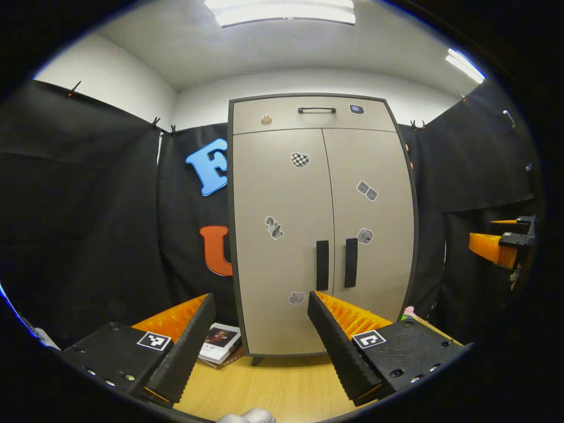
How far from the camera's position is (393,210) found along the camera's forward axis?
466 millimetres

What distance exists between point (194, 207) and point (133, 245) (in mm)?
418

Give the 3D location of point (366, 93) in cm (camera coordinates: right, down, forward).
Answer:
(81.2, -122.1, 126.6)

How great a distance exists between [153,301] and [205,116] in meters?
1.52

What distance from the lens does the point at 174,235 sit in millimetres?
914

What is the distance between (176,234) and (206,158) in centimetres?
51.8

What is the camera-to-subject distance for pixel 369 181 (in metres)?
0.49

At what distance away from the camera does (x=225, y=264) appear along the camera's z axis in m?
0.94

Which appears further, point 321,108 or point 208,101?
point 208,101

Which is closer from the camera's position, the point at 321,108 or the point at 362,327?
the point at 362,327

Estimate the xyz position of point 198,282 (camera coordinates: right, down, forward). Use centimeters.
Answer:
(-46.4, 46.3, 92.2)

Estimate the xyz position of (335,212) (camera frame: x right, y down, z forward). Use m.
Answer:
(0.146, 0.004, 0.495)

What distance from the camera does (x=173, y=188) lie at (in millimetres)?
934

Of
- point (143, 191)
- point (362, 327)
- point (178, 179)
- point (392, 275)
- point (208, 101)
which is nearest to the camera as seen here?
point (362, 327)

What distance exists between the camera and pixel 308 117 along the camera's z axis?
507 mm

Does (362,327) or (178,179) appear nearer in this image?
(362,327)

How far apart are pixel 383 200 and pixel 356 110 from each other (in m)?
0.35

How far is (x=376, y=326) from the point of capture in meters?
0.08

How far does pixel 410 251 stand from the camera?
17.78 inches

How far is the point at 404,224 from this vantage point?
1.503ft

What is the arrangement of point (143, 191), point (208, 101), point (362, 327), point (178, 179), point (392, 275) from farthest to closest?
point (208, 101) → point (178, 179) → point (143, 191) → point (392, 275) → point (362, 327)

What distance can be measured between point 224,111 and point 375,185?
4.362 feet

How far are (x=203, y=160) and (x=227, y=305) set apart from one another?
38.02 inches
